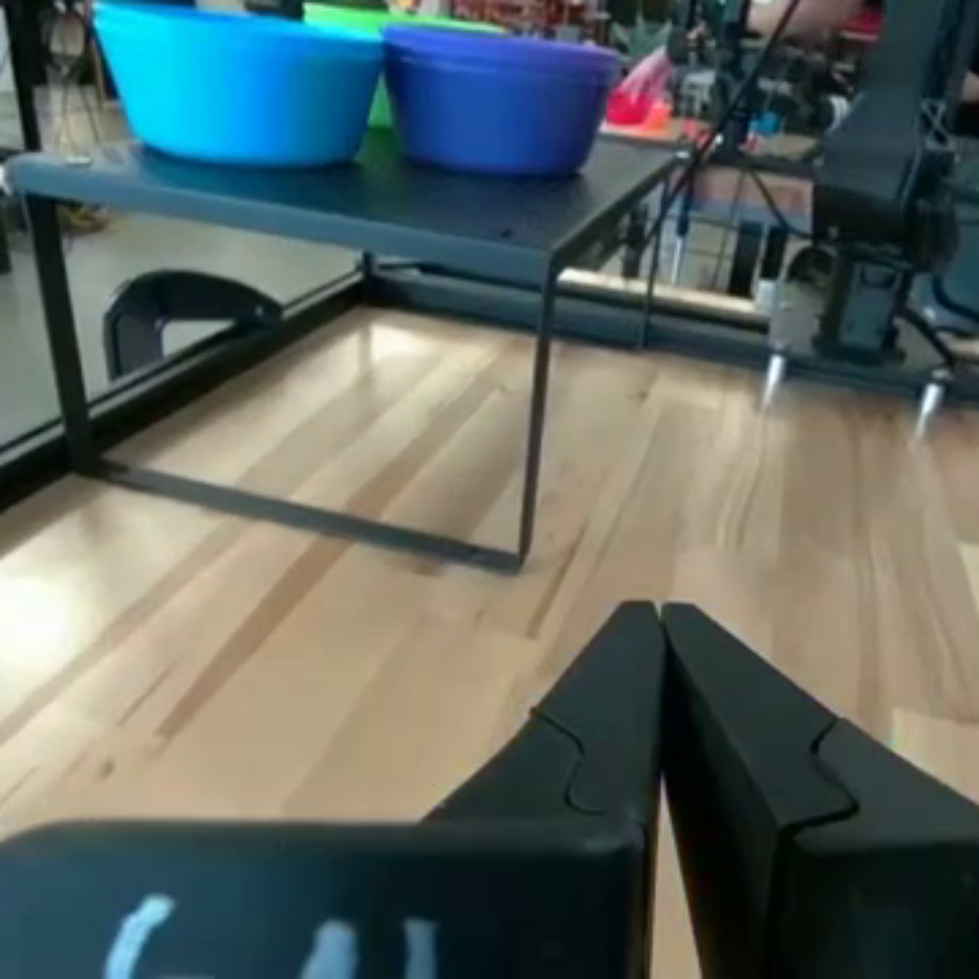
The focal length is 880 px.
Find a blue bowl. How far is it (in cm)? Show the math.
Pixel: (243, 85)
Edge pixels: (116, 76), (370, 104)
Apparent size = sqrt((370 - 116)^2 + (104 - 76)^2) = 256 px
Physical size ≈ 10.2 cm
Distance from the camera = focal length * physical size / apparent size = 880 * 10.2 / 256 = 35.1 cm
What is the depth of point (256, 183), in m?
0.351
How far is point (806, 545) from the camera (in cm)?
42.0
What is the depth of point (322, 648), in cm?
31.6
